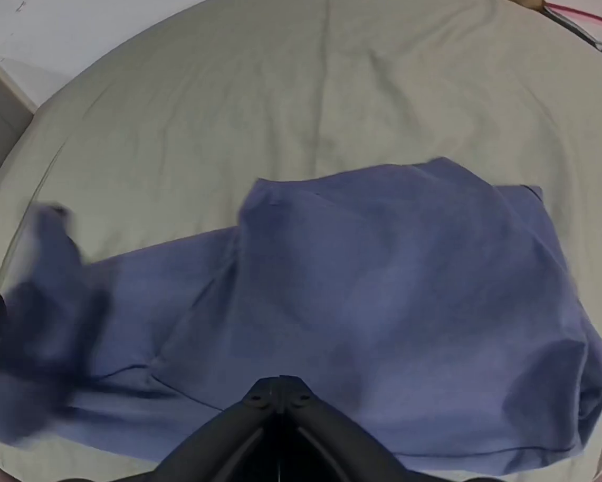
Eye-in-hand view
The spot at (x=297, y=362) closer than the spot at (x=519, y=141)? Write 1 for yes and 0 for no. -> 1
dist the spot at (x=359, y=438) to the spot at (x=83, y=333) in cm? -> 19.5 cm
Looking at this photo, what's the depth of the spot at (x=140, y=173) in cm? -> 29.3 cm
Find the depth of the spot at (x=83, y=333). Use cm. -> 16.4 cm
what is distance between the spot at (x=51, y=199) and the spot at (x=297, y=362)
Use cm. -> 44.2 cm
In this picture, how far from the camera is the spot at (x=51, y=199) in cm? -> 34.3 cm
